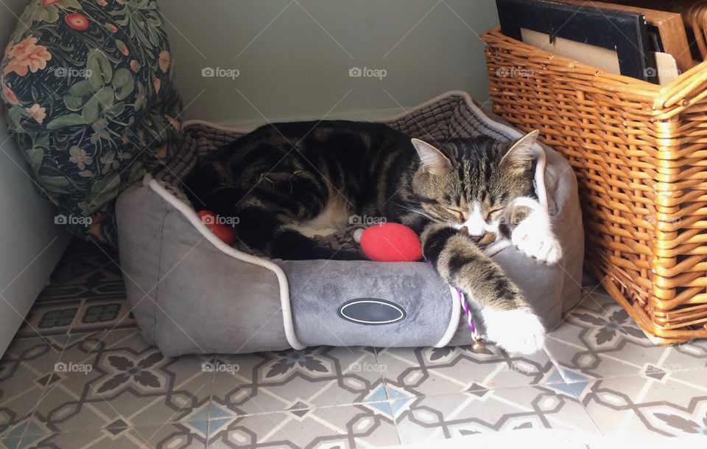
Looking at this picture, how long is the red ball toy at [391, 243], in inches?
Approximately 2.8 in.
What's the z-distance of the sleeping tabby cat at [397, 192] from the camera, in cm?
I'd estimate 114.1 cm.
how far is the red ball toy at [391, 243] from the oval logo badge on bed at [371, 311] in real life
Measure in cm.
Just about 10.1 cm.
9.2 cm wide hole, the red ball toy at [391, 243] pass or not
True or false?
true
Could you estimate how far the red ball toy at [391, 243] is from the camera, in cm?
105.9 cm.
